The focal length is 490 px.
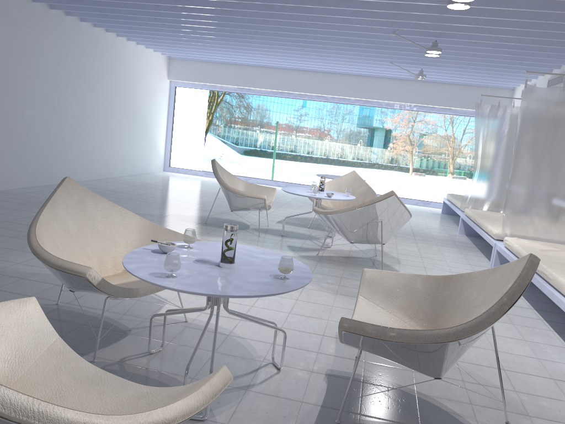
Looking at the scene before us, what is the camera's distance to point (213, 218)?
19.9ft

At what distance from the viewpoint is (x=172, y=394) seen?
4.61ft

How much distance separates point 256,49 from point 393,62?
7.59ft

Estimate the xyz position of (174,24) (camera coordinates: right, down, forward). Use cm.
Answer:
(-158, -274, 715)

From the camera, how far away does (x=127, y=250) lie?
285 centimetres

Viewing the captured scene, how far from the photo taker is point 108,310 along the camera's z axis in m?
2.86

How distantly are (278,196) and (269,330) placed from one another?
20.4ft

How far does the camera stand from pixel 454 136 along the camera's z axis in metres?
11.2

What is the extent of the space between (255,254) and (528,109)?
141 inches

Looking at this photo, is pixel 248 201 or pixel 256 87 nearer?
pixel 248 201

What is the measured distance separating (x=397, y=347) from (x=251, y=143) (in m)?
10.7

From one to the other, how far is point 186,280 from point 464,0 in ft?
9.99

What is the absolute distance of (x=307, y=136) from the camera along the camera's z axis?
1192 centimetres

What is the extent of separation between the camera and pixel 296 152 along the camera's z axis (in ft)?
39.5

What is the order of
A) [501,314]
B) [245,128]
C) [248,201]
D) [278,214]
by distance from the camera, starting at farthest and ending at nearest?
[245,128] > [278,214] > [248,201] > [501,314]

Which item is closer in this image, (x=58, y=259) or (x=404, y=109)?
(x=58, y=259)

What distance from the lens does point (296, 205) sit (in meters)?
8.10

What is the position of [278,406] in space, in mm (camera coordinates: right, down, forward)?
(-15, 819, 2060)

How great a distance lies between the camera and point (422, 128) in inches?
447

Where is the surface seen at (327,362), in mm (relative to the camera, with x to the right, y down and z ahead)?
(232, 774, 2520)

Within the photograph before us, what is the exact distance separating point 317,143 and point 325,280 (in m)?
8.23

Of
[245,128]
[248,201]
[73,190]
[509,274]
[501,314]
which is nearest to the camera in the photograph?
[501,314]

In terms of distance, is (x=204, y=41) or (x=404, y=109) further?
(x=404, y=109)
